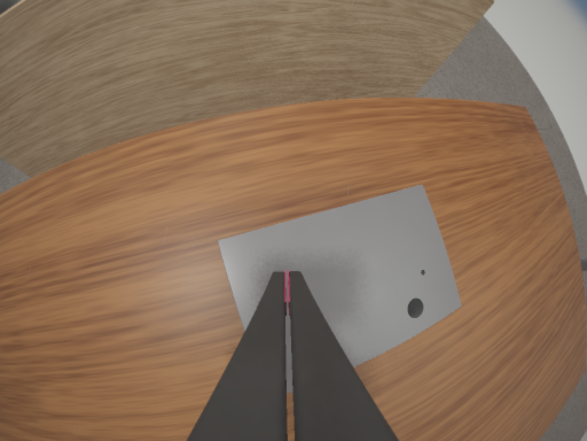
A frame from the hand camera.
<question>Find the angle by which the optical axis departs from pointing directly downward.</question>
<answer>Around 17°</answer>
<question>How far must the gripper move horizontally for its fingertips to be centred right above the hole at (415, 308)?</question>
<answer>Around 11.3 centimetres</answer>
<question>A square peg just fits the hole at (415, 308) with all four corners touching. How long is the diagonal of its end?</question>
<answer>Around 1.7 centimetres</answer>
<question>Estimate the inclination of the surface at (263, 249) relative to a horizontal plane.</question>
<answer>Around 0°</answer>
